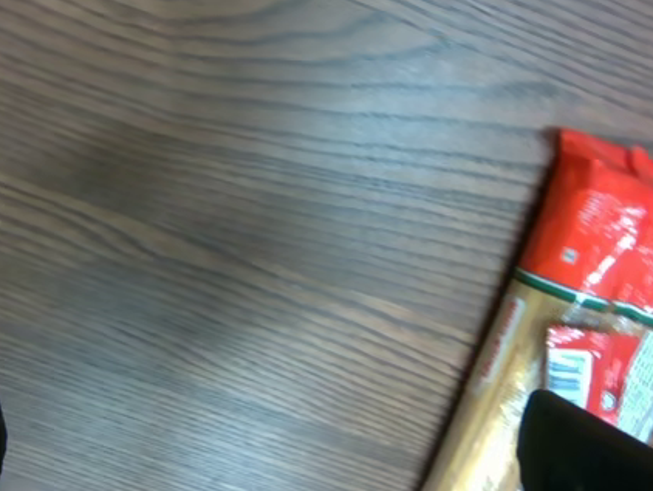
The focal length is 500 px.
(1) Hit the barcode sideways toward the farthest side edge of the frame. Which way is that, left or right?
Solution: left
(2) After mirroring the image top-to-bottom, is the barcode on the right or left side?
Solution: right
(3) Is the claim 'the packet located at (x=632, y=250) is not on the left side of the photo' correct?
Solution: yes
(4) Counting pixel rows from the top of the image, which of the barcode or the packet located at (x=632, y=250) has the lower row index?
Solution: the packet
